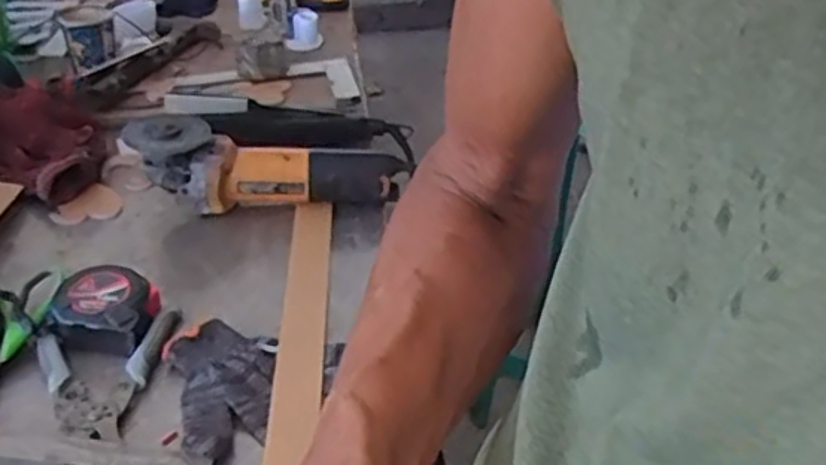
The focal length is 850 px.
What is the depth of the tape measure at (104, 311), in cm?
74.5
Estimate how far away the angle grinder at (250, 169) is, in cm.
90.2
